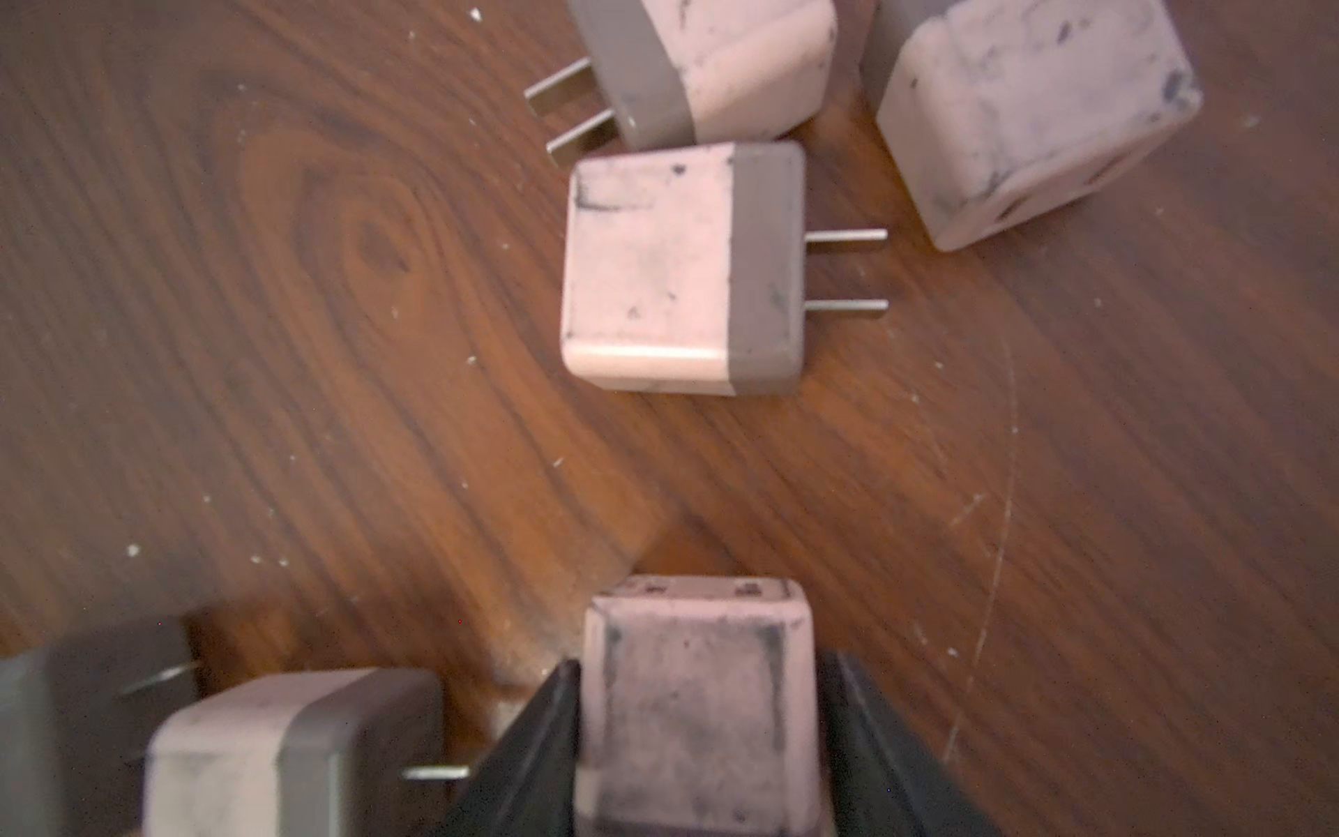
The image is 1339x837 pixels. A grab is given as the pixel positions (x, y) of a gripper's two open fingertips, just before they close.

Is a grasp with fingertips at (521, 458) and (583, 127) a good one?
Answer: No

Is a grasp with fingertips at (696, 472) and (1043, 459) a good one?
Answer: No

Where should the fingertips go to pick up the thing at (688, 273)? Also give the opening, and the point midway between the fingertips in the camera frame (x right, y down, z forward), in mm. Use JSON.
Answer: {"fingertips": [[546, 301], [848, 292]], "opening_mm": 68, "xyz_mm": [2, -26, 104]}

